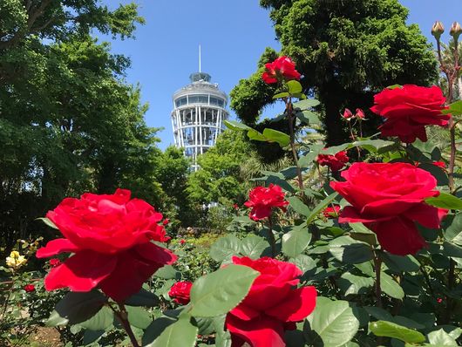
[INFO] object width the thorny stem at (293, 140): 0.8 cm.
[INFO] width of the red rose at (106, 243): 10.8 cm.
